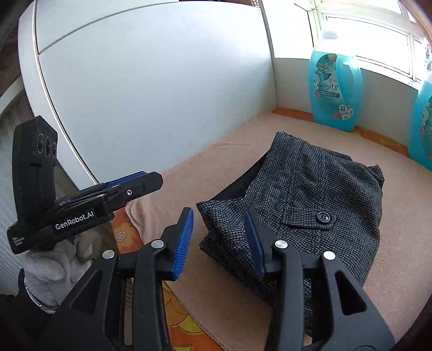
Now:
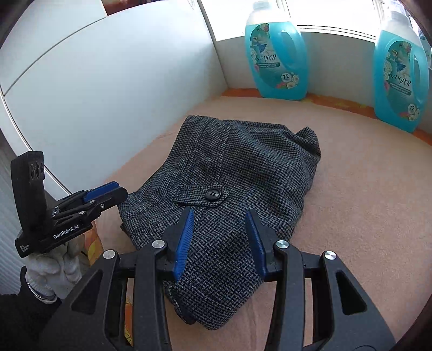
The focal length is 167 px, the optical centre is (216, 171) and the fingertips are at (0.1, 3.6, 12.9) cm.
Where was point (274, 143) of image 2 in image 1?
[361, 176]
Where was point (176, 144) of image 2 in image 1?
[269, 161]
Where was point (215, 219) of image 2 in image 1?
[334, 240]
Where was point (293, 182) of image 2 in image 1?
[379, 211]
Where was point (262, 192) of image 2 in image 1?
[360, 217]
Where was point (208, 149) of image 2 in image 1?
[309, 173]
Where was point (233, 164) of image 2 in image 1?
[334, 190]
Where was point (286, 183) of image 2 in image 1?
[376, 211]
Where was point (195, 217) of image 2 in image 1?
[314, 239]
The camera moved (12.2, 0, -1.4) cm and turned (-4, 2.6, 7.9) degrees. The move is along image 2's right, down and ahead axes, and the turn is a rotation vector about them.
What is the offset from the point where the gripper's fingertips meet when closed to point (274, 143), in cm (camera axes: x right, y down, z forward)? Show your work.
Same point in image 1: (361, 176)
Lens distortion: too large to triangulate
Depth by eye ~ 18.7 cm
Right of the camera ~ 6.9 cm
Down from the camera ~ -3.4 cm
From the fingertips = (right, down, depth) - fingertips = (6.9, -3.4, 18.7) - (0.1, 3.6, 12.9) = (6.8, -7.0, 5.8) cm
Between the fingers? no
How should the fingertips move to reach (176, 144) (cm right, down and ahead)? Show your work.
Same point in image 1: (269, 161)
Lens distortion: small
Corrected for the turn = (269, 161) rotated by (4, -2.6, -7.9) degrees = (259, 143)
Shift in x = 259 - 176 = 83 px
Pixels from centre = 259 - 216 = 43 px
Depth = (focal length * move right - pixels from centre * move ahead) / shift = (167 * 12.2 - 43 * (-1.4)) / 83 = (2037.4 - (-60.2)) / 83 = 2097.6 / 83 = 25.3 cm
Right of the camera ~ -6.2 cm
Down from the camera ~ -4.3 cm
From the fingertips = (right, down, depth) - fingertips = (-6.2, -4.3, 25.3) - (0.1, 3.6, 12.9) = (-6.3, -7.9, 12.4) cm
Between the fingers? no
